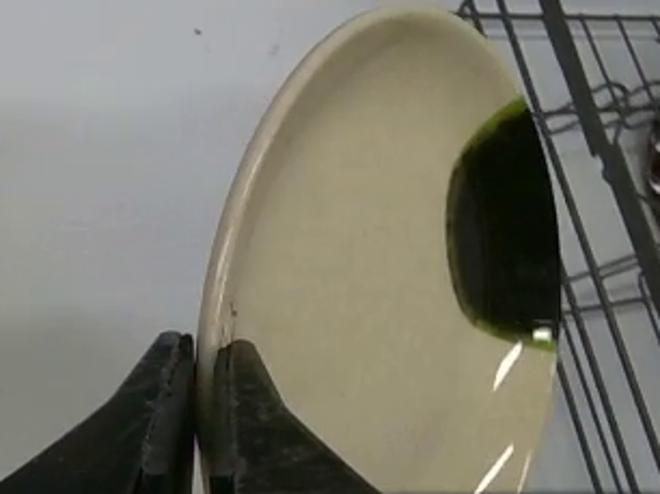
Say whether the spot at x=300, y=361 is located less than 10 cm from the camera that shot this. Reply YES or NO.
NO
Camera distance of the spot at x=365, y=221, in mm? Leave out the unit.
198
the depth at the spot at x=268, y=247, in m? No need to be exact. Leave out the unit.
0.17
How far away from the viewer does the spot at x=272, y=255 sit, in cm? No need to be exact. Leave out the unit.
17
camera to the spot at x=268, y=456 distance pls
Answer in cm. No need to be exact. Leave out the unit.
9
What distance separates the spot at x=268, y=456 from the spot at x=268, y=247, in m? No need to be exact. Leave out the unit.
0.08
